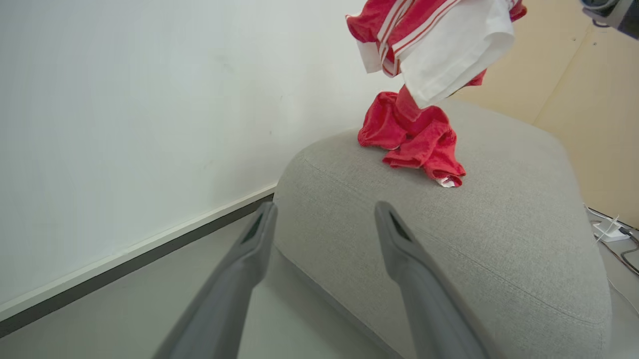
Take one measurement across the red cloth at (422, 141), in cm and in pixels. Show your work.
Real size ≈ 19.4 cm
Opposite edges: (369, 108), (462, 166)
Apparent size = √((462 − 369)² + (166 − 108)²) = 110 px
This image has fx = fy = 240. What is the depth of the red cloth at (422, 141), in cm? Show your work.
Depth = focal length × real size ÷ apparent size = 240 × 19.4 ÷ 110 = 42.3 cm
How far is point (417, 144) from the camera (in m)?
0.42
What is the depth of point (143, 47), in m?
0.38
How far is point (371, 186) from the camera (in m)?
0.40
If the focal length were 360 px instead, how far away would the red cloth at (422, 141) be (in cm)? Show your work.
Depth = focal length × real size ÷ apparent size = 360 × 19.4 ÷ 110 = 63.5 cm
